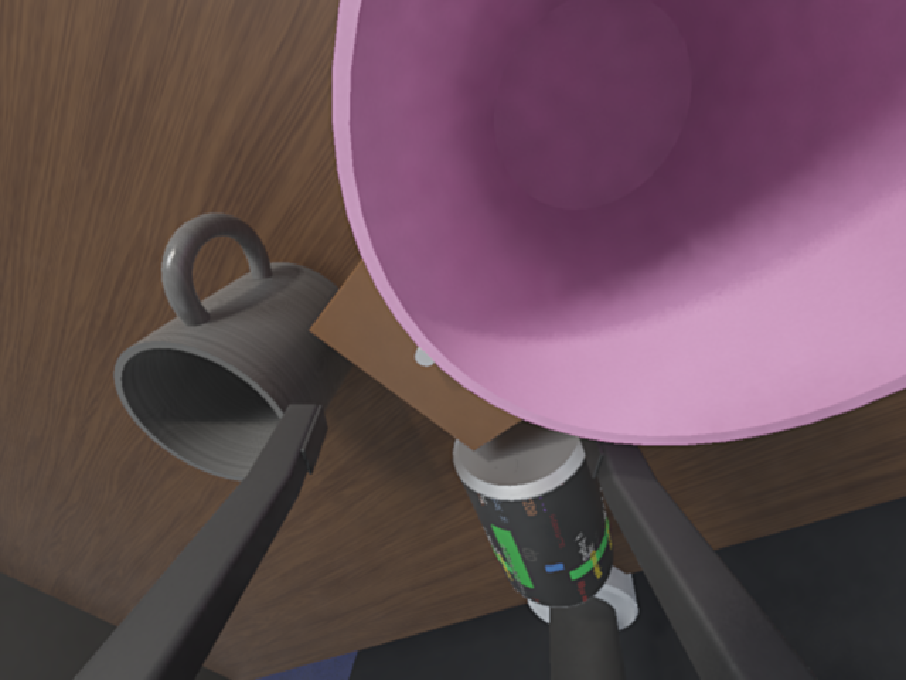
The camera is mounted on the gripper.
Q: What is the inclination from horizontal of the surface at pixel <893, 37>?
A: approximately 87 degrees
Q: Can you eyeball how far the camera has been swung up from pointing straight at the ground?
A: approximately 35 degrees
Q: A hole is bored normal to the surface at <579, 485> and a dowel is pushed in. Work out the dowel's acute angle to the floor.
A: approximately 38 degrees
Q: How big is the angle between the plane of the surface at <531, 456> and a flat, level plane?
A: approximately 90 degrees
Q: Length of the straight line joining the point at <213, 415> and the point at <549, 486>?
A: approximately 183 mm
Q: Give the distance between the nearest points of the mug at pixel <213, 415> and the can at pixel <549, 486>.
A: approximately 73 mm
